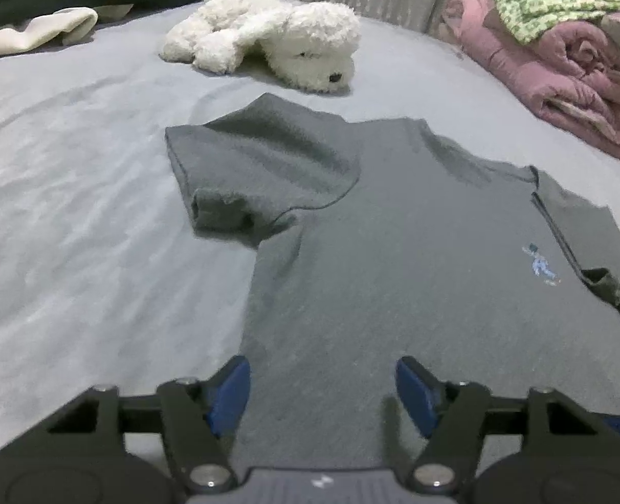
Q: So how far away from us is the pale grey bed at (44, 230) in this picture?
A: 7.6in.
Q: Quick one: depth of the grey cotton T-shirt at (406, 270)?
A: 9.2in.
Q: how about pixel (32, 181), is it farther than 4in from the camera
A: Yep.
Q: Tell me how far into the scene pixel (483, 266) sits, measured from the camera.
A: 10.2in.
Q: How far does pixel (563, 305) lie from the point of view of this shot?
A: 9.9in.
